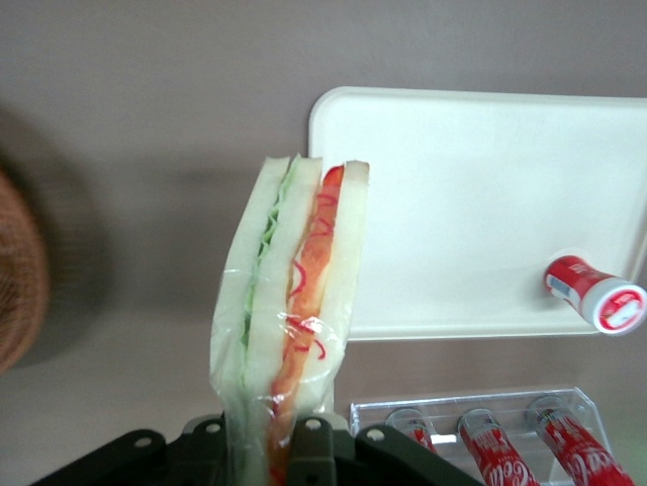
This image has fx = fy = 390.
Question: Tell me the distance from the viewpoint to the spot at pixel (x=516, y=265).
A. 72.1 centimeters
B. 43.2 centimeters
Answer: B

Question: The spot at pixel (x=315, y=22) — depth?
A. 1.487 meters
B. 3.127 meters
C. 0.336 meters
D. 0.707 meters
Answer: C

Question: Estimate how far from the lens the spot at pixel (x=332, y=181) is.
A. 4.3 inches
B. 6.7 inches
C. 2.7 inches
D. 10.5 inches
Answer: B

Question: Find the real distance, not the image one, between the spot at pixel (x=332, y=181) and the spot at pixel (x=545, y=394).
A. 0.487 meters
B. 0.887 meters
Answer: A

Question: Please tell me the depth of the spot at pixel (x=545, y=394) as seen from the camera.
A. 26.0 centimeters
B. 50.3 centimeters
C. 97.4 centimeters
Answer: B

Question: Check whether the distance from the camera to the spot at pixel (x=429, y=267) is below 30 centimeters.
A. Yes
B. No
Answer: B

